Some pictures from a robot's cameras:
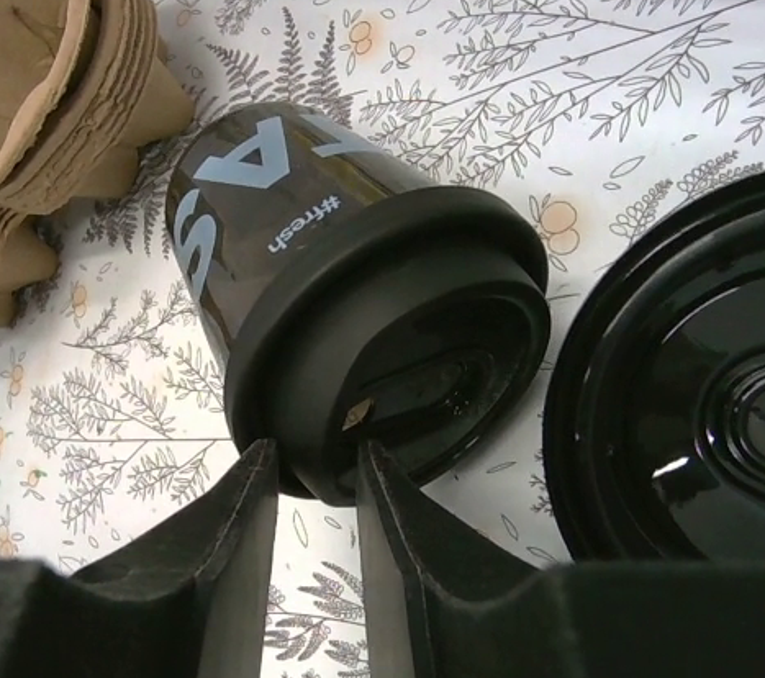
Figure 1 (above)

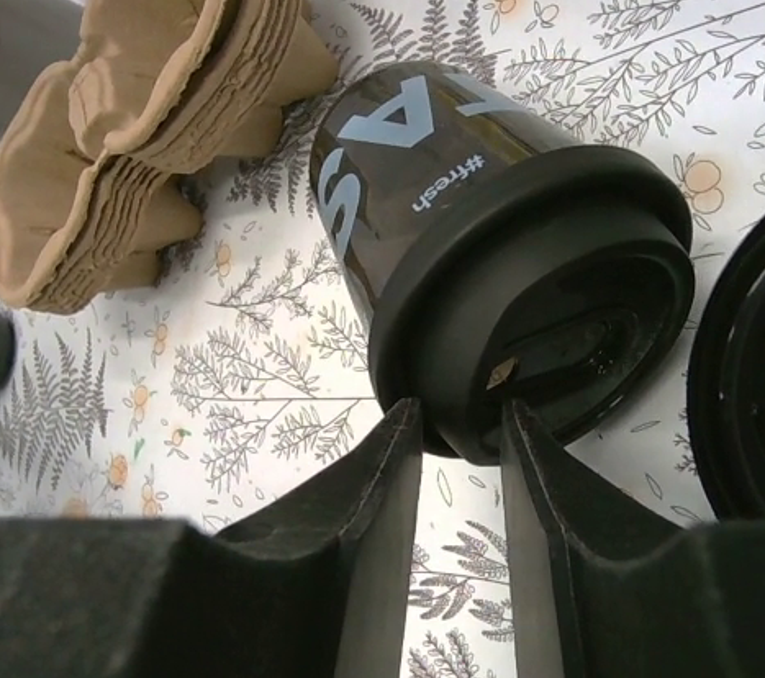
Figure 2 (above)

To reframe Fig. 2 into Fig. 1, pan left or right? Right.
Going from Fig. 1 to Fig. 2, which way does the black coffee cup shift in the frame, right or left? Right.
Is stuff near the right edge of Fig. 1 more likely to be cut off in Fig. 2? Yes.
